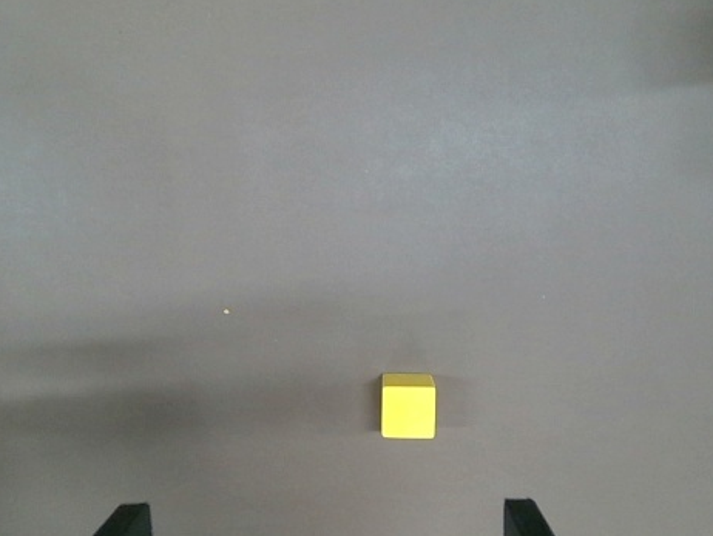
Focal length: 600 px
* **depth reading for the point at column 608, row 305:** 23 in.
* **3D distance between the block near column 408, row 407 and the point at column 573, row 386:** 7 in.
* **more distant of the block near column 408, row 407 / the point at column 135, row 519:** The block near column 408, row 407.
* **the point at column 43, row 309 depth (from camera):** 24 in.
